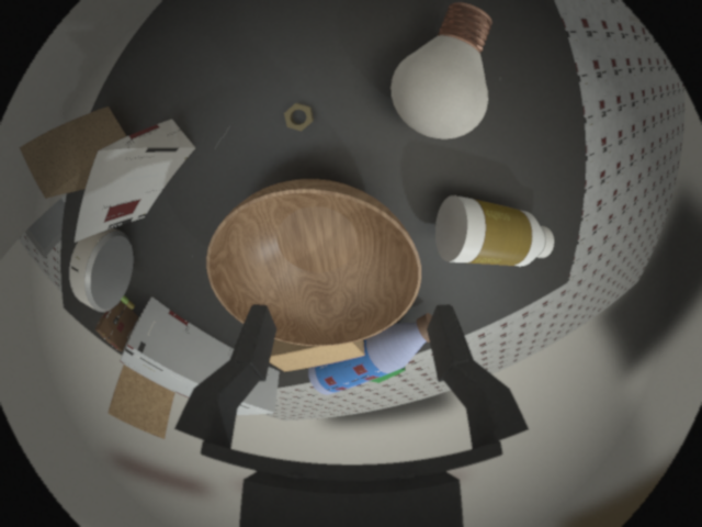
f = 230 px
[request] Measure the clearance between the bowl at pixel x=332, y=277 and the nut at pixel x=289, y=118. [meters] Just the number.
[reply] 0.034
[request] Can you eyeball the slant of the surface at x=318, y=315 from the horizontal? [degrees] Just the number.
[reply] 60
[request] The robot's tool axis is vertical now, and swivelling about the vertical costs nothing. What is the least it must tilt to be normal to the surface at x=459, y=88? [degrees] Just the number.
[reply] 8
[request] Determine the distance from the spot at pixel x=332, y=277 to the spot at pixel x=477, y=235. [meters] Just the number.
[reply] 0.129
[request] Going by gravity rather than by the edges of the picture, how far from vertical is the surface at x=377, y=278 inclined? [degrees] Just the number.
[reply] 42
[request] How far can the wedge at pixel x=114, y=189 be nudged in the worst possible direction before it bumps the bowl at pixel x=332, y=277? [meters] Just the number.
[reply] 0.066
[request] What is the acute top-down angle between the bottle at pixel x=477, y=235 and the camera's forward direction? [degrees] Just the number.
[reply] 81
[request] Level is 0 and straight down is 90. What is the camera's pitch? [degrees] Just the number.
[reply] 48
